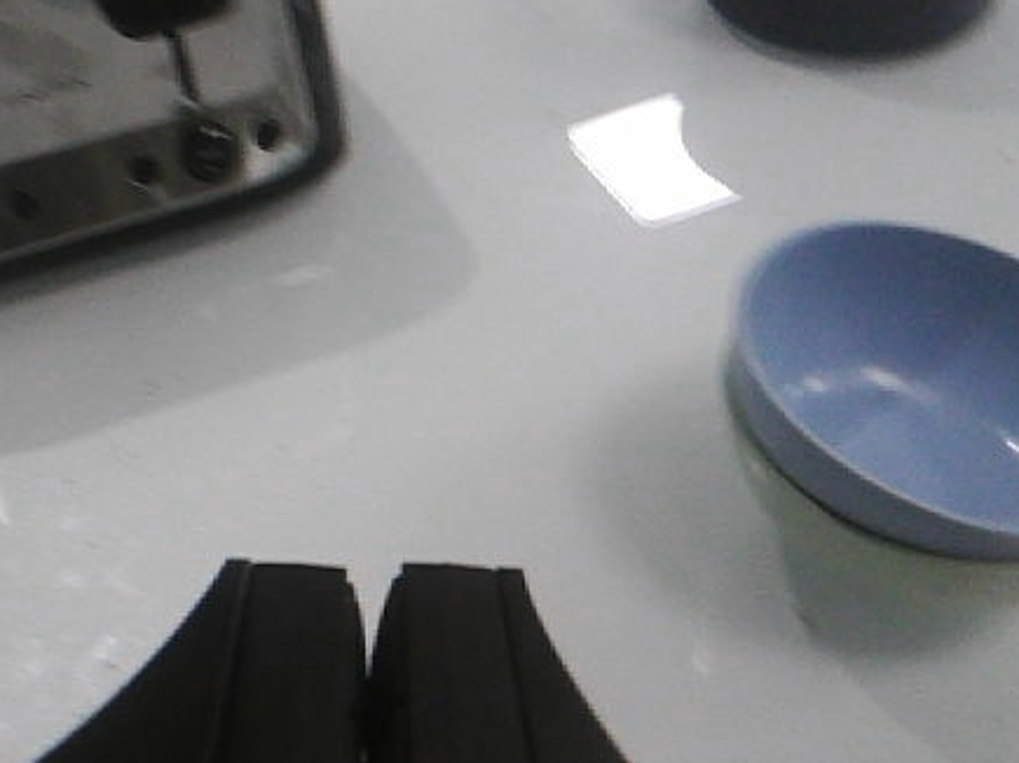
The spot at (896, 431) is 2.0 centimeters above the table.
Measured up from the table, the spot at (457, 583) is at 24.7 centimeters.
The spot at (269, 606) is 25.1 centimeters above the table.
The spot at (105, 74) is 9.4 centimeters above the table.
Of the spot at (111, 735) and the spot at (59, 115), the spot at (59, 115) is lower.
